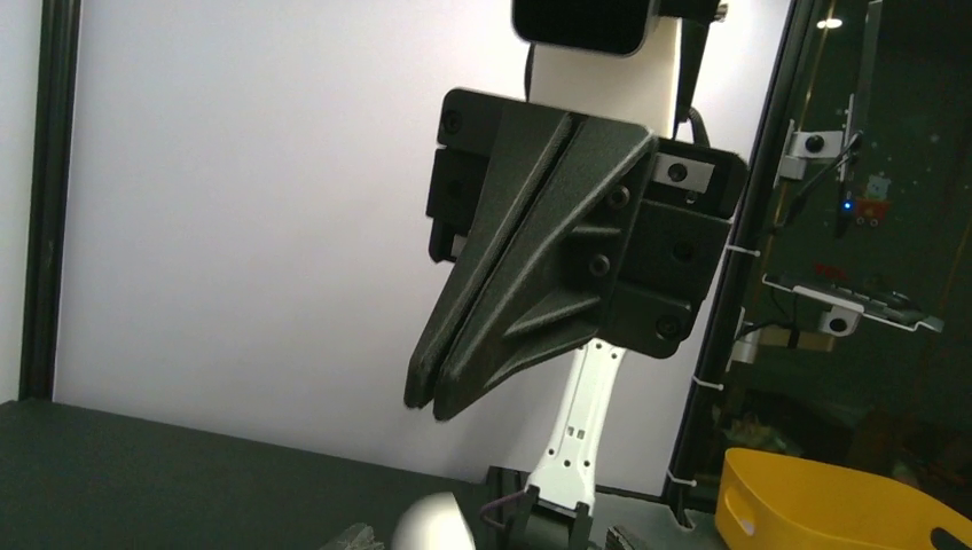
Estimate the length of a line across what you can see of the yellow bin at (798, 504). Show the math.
Actual span ≈ 32.3 cm
Edges: (719, 499), (935, 499)
Span in the image = 935 − 719 = 216 px
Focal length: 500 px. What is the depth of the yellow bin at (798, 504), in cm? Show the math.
Distance = focal length × actual span ÷ span in the image = 500 × 32.3 ÷ 216 = 74.8 cm
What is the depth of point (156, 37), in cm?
70.7
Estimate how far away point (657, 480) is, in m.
0.795
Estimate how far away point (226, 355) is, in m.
0.763
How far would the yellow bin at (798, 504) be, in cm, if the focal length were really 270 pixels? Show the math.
Distance = focal length × actual span ÷ span in the image = 270 × 32.3 ÷ 216 = 40.4 cm
